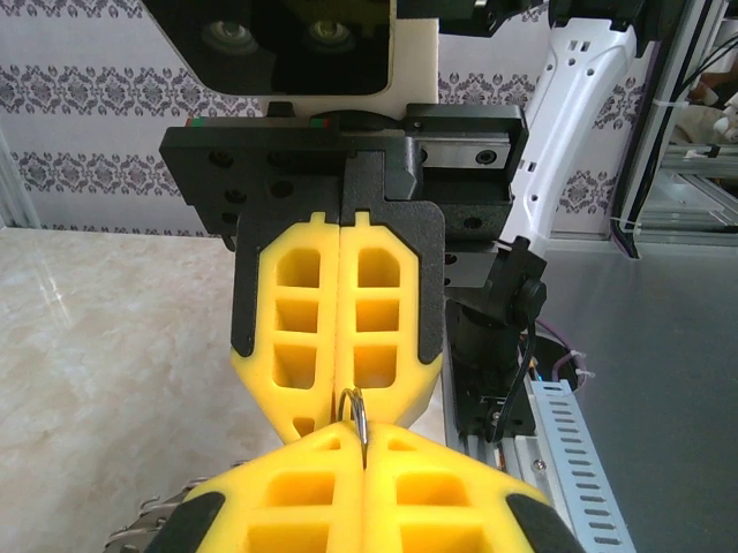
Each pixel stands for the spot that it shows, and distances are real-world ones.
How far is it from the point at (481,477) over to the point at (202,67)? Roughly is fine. around 94 mm
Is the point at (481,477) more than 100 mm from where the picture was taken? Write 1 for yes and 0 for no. 0
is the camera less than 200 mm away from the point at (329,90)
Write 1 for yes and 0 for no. 1
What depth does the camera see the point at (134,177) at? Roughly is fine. around 756 mm
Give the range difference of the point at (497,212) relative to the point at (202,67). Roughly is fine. around 51 mm
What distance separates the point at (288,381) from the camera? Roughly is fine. around 117 mm
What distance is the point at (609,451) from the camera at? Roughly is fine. around 392 mm
